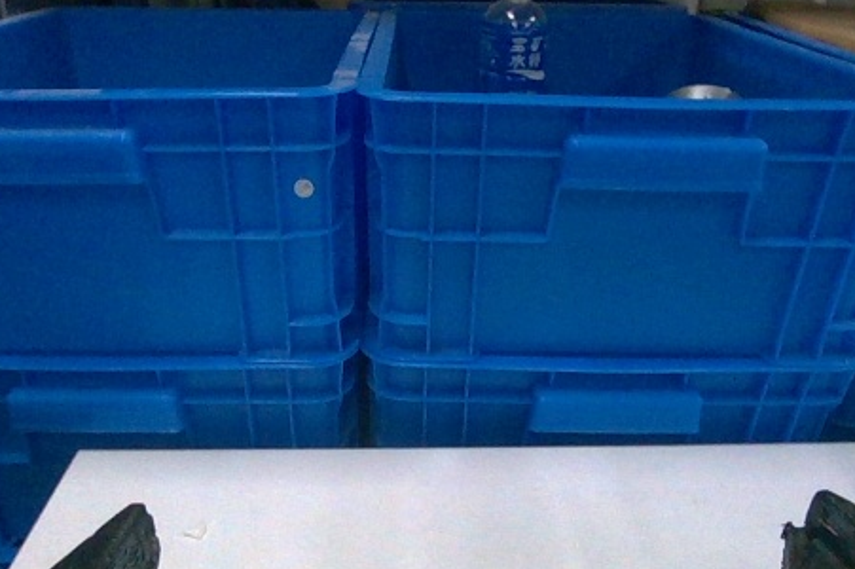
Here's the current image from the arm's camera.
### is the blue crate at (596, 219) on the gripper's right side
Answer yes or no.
yes

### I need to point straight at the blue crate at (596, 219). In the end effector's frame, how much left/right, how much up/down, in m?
0.094 m right; 0.076 m down

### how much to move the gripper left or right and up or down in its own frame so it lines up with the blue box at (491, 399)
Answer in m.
0.043 m right; 0.195 m down

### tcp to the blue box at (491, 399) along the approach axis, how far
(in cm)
32.7 cm

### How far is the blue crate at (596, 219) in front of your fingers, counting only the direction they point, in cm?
32.7 cm

